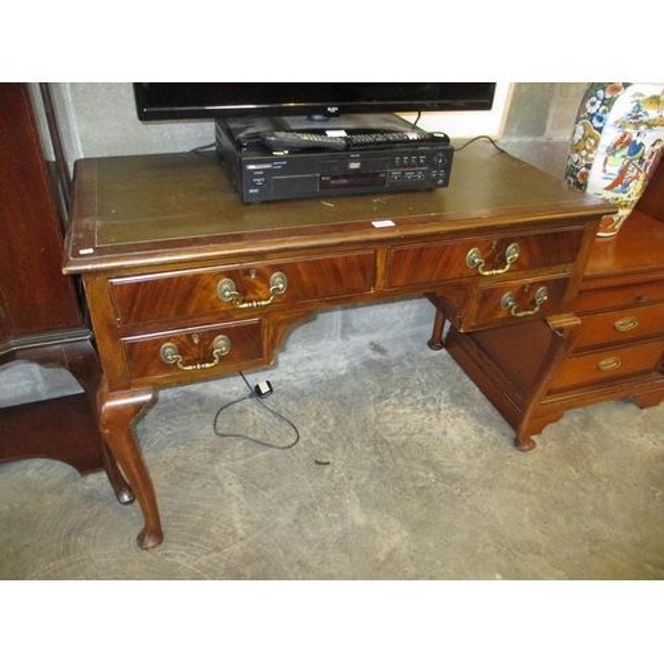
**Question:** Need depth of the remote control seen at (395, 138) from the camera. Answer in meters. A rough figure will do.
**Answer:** Close to 1.64 m.

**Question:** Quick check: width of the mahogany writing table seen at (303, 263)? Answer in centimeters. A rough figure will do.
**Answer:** Approximately 106 cm.

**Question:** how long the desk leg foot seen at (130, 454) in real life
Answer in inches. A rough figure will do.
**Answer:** Around 14 in, longest side.

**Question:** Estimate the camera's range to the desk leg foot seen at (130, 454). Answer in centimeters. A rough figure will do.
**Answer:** About 165 cm.

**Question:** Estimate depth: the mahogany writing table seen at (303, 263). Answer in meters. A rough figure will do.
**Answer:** It's 1.54 m away.

